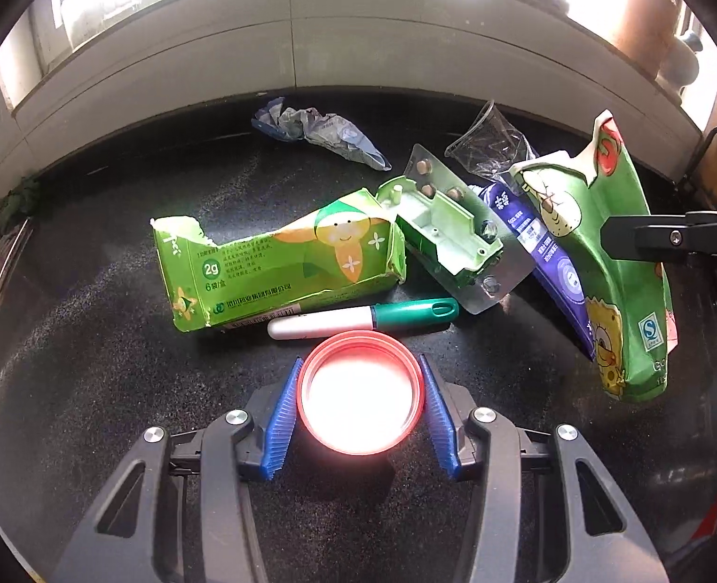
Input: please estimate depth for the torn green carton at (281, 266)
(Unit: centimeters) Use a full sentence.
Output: From the viewpoint of this photo, the torn green carton at (281, 266) is 12.8 centimeters away.
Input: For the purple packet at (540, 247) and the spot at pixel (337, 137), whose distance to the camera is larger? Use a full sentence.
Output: Ranking the purple packet at (540, 247) and the spot at pixel (337, 137) by depth, the farther comes out as the spot at pixel (337, 137).
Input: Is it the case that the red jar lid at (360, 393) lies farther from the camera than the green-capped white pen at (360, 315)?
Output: Nope
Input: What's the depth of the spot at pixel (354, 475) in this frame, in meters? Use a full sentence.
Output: The spot at pixel (354, 475) lies at roughly 0.116 meters from the camera.
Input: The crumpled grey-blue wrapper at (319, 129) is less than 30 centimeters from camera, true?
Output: Yep
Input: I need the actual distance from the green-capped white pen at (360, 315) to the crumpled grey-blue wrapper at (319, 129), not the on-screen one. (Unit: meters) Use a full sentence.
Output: Going straight from the green-capped white pen at (360, 315) to the crumpled grey-blue wrapper at (319, 129) covers 0.171 meters.
